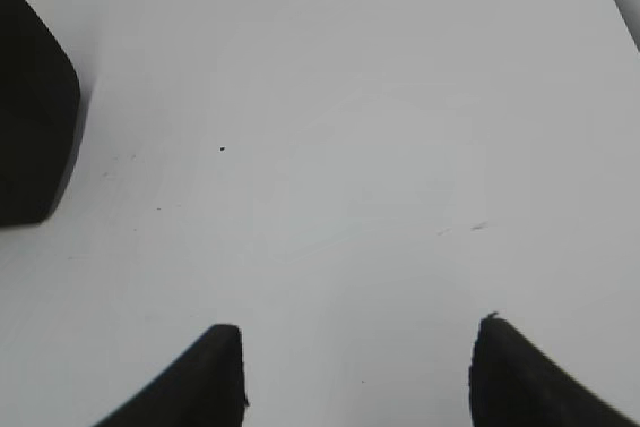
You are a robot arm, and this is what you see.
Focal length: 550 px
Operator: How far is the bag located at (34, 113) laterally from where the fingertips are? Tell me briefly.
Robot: Should be 8.9 in left.
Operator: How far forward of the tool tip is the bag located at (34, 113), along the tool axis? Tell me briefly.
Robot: Something like 12.3 in.
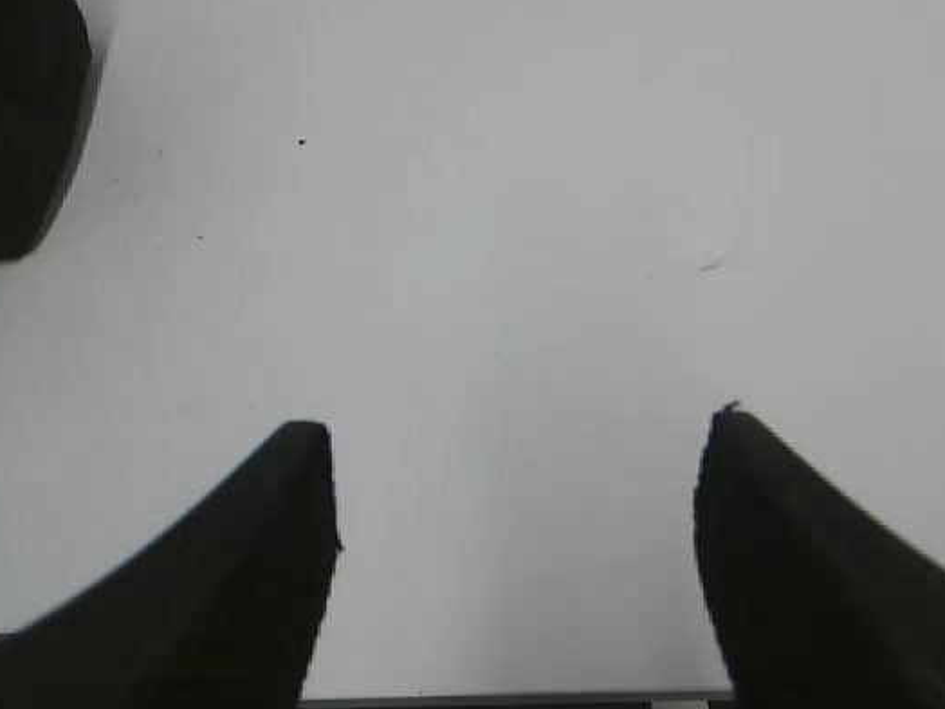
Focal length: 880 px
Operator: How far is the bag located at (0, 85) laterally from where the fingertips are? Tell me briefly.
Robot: Should be 8.8 in left.
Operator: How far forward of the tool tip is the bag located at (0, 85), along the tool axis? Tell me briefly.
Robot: Something like 12.2 in.
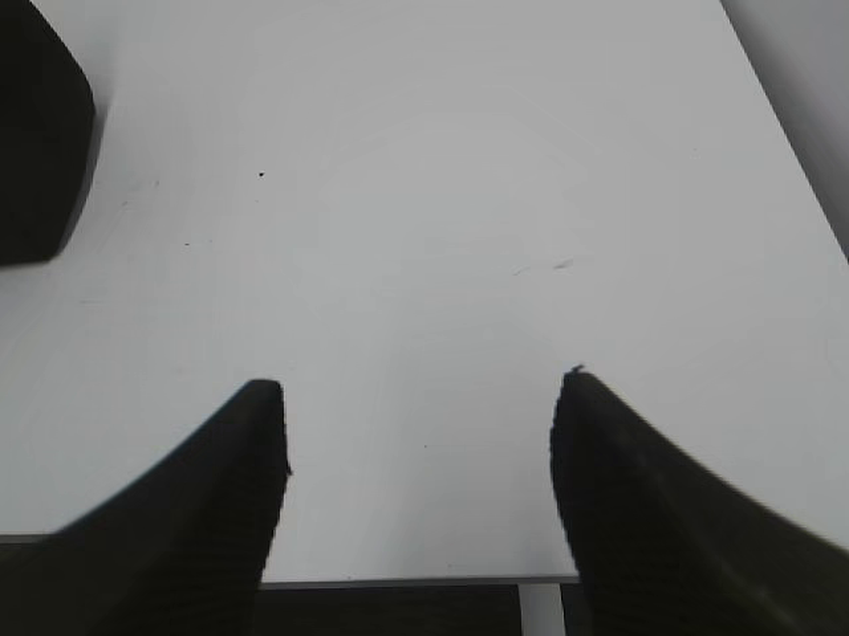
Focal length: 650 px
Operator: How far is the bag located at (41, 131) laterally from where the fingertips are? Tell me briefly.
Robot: Should be 8.9 in left.
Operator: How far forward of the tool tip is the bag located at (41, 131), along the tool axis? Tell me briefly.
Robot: Something like 12.4 in.
